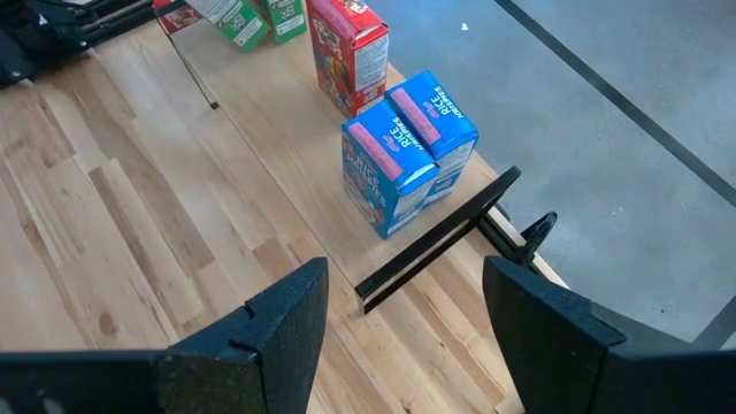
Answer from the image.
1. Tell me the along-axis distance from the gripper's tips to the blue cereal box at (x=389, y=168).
Around 161 mm to go.
